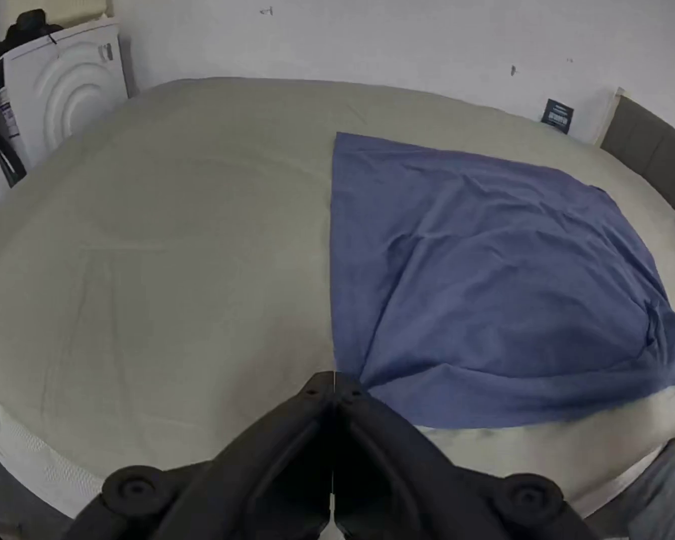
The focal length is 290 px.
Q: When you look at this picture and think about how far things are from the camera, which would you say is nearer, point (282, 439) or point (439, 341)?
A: point (282, 439)
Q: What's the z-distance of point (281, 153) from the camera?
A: ~420 millimeters
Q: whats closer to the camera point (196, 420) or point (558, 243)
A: point (196, 420)
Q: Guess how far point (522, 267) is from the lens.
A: ~286 millimeters
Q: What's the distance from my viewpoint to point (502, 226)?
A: ~331 millimeters
